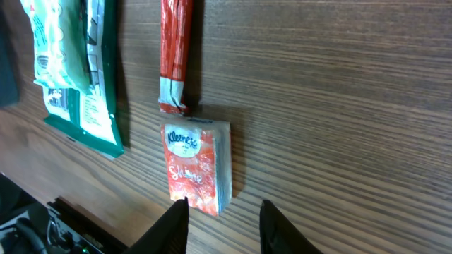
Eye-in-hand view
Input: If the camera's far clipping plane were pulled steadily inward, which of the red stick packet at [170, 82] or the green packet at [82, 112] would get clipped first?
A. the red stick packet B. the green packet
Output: B. the green packet
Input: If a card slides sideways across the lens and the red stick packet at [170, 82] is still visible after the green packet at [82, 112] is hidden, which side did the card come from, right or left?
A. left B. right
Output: A. left
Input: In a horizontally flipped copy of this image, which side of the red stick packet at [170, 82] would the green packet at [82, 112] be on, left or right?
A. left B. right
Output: B. right
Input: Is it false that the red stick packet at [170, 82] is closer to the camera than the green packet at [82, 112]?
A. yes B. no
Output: B. no
